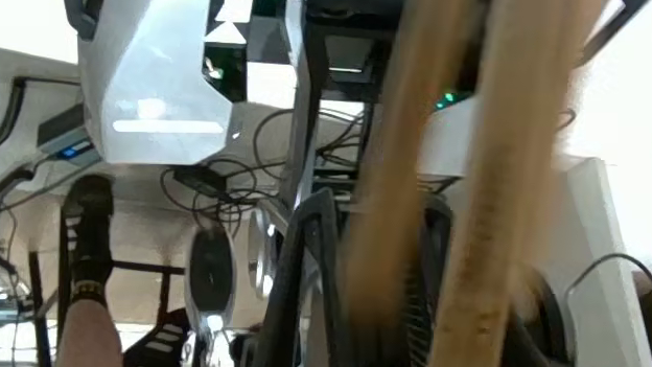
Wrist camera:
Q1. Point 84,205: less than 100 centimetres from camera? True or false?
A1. False

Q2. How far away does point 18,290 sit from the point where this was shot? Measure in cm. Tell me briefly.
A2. The range from the camera to point 18,290 is 198.3 centimetres.

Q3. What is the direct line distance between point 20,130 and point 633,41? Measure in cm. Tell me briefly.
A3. Going straight from point 20,130 to point 633,41 covers 107.9 centimetres.

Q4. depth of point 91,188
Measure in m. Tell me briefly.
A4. The range from the camera to point 91,188 is 1.420 metres.

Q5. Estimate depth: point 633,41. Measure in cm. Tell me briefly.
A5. The distance from the camera to point 633,41 is 117.3 centimetres.

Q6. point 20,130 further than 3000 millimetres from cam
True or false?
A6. False

